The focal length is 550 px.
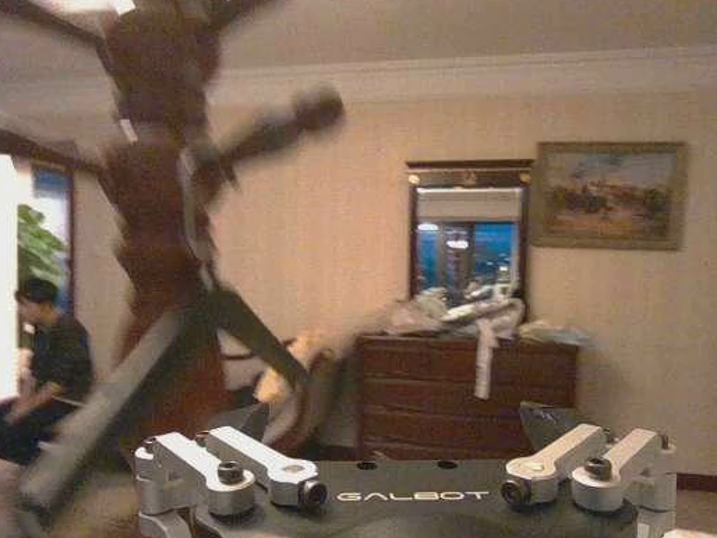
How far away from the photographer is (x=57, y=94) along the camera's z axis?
4.006m

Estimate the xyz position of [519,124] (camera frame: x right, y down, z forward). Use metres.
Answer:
(0.977, -0.874, 3.338)

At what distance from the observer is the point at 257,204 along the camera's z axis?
3.680 m

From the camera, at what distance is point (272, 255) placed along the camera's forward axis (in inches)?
144.22

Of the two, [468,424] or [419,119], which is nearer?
[468,424]

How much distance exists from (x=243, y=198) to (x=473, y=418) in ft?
6.677

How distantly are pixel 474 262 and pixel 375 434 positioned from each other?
46.48 inches

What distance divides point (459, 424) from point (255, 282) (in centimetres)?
163.2

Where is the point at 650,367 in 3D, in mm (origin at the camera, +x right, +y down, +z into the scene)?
(1733, 583, 3196)

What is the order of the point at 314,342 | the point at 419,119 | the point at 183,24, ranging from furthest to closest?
the point at 419,119, the point at 314,342, the point at 183,24

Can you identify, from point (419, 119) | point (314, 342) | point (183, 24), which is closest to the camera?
point (183, 24)

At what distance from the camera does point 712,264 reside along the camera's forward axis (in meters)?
3.127

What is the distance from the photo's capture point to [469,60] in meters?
3.383

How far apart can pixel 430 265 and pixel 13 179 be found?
3418mm

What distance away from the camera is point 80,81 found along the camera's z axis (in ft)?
12.983

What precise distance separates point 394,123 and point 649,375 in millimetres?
2178

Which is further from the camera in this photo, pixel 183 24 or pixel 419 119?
pixel 419 119

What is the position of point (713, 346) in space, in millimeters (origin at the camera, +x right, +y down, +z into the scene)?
(2065, 450, 3127)

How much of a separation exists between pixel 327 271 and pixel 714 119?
8.045 ft

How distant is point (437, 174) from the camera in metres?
3.378

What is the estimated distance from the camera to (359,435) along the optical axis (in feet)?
9.973

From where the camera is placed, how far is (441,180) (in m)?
3.374

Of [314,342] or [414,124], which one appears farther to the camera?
[414,124]
